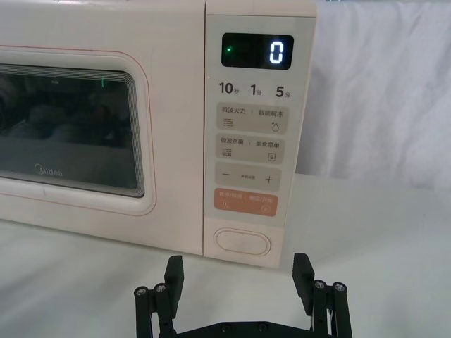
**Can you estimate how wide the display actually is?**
2.5 cm.

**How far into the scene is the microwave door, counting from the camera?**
27.5 cm.

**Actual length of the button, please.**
5.7 cm.

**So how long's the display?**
5.3 cm.

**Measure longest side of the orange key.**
6.0 cm.

